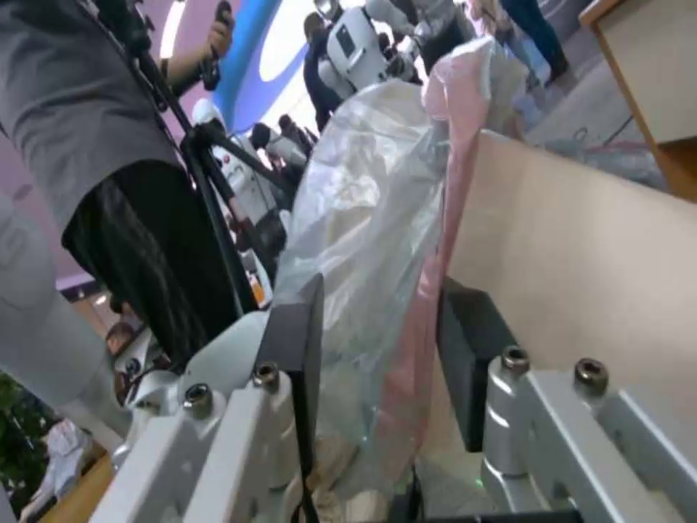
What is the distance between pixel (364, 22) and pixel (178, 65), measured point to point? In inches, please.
44.6in.
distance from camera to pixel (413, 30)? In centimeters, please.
190.4cm.
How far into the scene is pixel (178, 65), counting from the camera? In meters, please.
1.107m.
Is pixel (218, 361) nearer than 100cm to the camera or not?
Yes.
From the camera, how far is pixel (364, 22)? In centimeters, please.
189.4cm.
